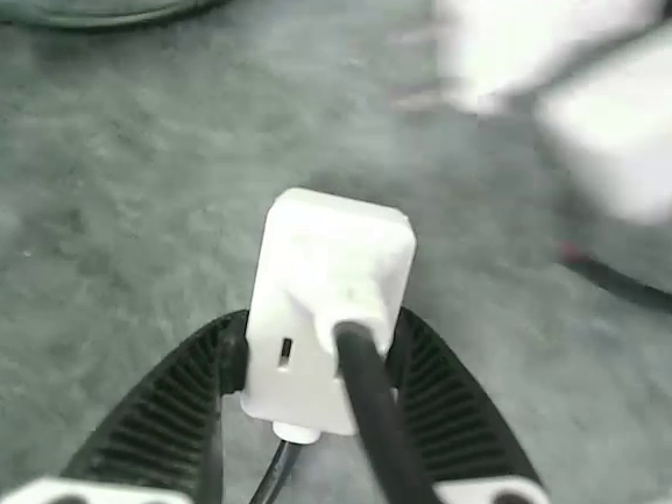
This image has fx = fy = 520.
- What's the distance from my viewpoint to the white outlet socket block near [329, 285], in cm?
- 10cm
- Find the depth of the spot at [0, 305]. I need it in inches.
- 5in
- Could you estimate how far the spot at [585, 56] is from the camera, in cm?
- 12cm
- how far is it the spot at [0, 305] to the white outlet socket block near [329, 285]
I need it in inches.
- 4in
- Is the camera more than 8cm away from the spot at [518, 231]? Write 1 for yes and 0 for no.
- 1
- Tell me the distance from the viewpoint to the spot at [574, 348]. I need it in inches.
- 5in
